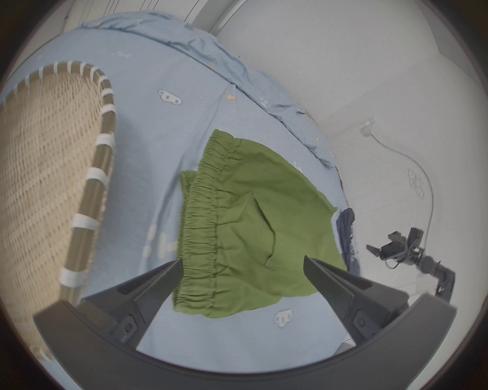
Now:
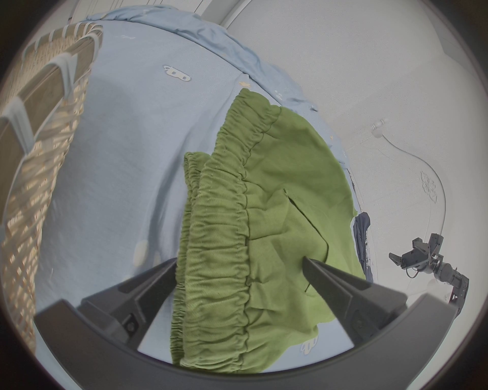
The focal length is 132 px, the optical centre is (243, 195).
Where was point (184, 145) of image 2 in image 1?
[180, 165]
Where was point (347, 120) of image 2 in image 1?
[338, 119]
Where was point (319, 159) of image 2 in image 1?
[274, 170]
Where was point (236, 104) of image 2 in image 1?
[209, 143]
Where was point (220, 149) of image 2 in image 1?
[200, 175]
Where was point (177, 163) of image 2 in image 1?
[176, 178]
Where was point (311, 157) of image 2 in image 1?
[267, 169]
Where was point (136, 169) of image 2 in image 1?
[150, 183]
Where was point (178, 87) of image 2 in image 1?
[172, 113]
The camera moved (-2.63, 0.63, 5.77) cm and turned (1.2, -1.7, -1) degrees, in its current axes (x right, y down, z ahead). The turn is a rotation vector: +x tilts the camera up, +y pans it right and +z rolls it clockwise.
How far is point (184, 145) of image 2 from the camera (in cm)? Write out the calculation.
Same point in image 1: (180, 165)
Lens distortion: too large to triangulate
Estimated depth ≈ 11.0 cm
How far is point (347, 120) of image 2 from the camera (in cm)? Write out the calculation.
Same point in image 1: (338, 119)
Lens distortion: too large to triangulate
Estimated depth ≈ 111.8 cm
